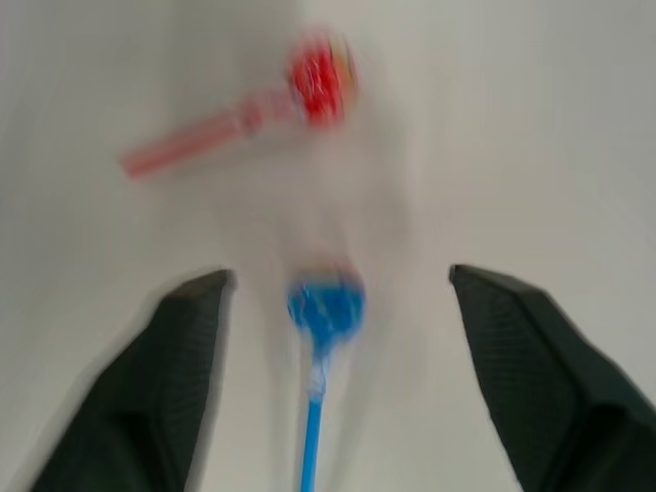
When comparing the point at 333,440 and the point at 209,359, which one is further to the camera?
the point at 333,440

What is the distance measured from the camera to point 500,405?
0.077 meters

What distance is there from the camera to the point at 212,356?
0.085m

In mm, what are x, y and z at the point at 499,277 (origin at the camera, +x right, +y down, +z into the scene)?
(37, 7, 85)

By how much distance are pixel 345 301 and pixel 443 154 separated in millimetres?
66

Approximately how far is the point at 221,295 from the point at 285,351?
4.3 centimetres

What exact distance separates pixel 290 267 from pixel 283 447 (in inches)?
2.22

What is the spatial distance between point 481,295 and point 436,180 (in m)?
0.068

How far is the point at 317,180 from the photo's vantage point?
0.144m

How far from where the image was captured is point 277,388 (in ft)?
0.414

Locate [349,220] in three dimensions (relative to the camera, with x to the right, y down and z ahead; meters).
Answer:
(0.009, -0.008, 0.141)

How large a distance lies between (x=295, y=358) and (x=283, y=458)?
0.100 ft

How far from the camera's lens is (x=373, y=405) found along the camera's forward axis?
12.4 cm

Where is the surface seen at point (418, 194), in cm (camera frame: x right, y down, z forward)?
(3.4, -1.8, 14.4)

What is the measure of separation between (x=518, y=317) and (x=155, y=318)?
65mm

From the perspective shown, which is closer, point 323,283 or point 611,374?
point 611,374

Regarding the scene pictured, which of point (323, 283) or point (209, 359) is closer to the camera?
point (209, 359)

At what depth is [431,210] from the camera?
0.143 metres

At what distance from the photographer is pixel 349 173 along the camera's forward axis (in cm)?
14.5

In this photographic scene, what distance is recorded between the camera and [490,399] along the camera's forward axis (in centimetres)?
8.0

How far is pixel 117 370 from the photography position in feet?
0.214
